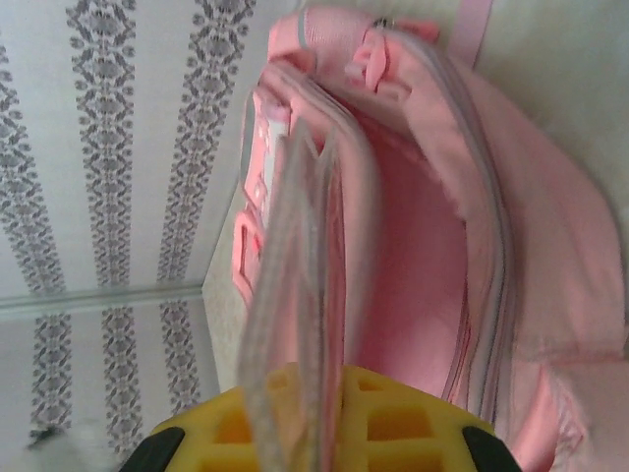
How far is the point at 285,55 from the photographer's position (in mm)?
339

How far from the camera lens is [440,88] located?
8.12 inches

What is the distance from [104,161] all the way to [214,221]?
26.4 cm

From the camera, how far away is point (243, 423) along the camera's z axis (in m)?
0.069

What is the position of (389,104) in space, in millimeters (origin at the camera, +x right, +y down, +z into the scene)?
(46, -84, 239)

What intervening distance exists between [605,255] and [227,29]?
1.578 feet

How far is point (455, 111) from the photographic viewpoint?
0.199 metres

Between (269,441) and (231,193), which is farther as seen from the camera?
(231,193)

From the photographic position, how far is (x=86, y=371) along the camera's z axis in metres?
0.866

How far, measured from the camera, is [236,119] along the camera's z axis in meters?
0.613

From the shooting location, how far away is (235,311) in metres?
0.744

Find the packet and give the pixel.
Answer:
[290,295]

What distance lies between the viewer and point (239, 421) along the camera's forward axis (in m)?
0.069

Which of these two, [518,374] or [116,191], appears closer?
[518,374]

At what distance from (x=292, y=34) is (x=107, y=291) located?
0.846m

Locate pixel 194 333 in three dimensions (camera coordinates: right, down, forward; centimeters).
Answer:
(-31.3, 24.3, 100.3)

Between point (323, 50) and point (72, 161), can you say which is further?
point (72, 161)

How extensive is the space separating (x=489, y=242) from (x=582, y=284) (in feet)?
0.147
